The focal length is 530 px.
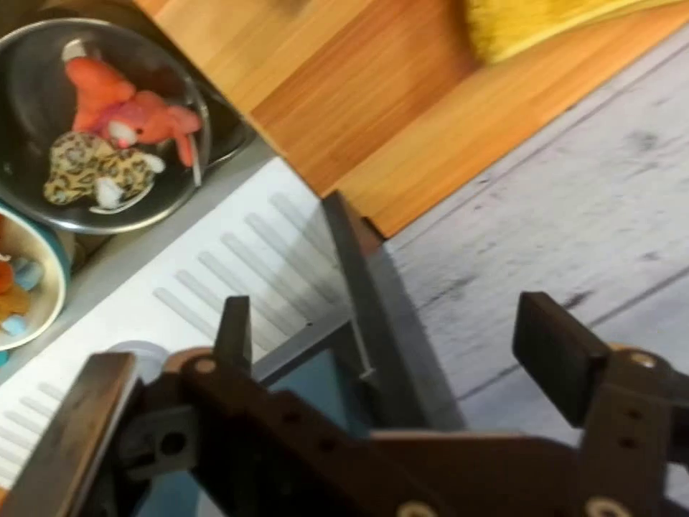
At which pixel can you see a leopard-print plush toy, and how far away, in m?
[85, 172], 0.294 m

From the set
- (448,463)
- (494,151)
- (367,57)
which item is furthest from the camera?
(494,151)

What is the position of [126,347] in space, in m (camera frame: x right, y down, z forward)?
(-0.137, 0.056, 0.320)

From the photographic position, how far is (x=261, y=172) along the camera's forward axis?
27.7 centimetres

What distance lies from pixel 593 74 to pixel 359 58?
11.7 cm

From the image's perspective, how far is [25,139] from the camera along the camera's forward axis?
308mm

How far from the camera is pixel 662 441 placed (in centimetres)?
8.6

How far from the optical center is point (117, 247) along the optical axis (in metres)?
0.355

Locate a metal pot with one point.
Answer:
(14, 92)

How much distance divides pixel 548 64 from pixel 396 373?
0.173 m

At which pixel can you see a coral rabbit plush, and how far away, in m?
[100,90], 0.293 m

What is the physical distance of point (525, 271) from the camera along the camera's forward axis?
23.5 centimetres

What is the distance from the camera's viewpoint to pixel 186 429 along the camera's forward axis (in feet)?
0.343

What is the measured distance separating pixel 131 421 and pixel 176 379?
0.044 ft

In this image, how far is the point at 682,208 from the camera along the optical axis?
20.9 cm

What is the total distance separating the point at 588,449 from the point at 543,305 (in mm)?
69

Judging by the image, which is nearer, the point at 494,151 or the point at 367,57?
the point at 367,57

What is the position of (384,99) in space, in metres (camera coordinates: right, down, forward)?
(0.019, -0.079, 0.263)

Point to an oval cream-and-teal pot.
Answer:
(43,252)

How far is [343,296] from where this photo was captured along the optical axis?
32.8 centimetres

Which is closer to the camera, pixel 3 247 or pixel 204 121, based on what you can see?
pixel 204 121
